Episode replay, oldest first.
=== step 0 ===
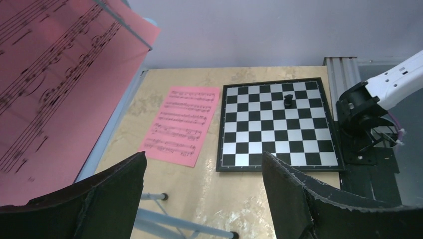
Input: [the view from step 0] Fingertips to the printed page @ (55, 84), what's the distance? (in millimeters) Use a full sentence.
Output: The printed page @ (55, 84) sits 117 mm from the gripper's fingertips.
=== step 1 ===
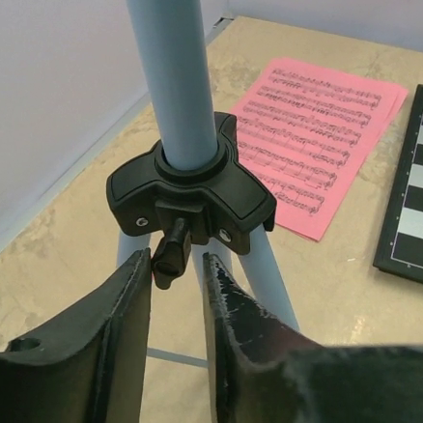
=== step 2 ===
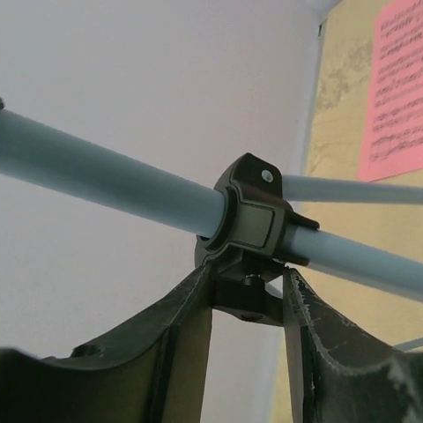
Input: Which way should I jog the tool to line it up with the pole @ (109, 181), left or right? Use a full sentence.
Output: The lateral correction needed for the pole @ (109, 181) is to the left.
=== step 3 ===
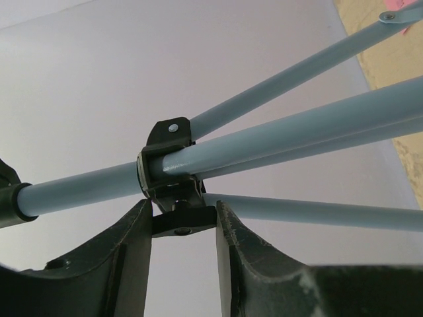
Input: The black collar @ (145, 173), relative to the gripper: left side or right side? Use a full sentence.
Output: The black collar @ (145, 173) lies to the gripper's left.
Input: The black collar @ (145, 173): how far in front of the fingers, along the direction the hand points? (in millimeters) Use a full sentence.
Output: Counting only the direction the gripper points, the black collar @ (145, 173) is ahead of the jaw tips by 14 mm.
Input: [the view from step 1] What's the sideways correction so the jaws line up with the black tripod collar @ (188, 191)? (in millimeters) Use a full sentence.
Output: For the fingers to line up with the black tripod collar @ (188, 191), the hand should shift 5 mm right.
